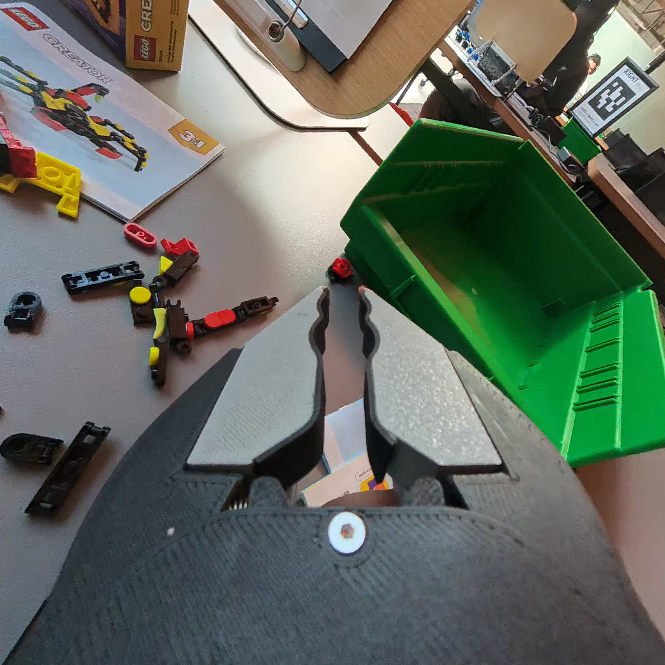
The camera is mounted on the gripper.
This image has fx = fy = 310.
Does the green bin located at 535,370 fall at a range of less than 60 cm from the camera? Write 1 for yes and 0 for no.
1
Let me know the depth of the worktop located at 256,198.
approx. 22.1 cm
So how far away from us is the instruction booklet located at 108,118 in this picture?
approx. 18.6 cm
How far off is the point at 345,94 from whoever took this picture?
approx. 21.4 cm
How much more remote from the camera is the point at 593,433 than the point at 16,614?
approx. 8.3 cm
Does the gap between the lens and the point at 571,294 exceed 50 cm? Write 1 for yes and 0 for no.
0
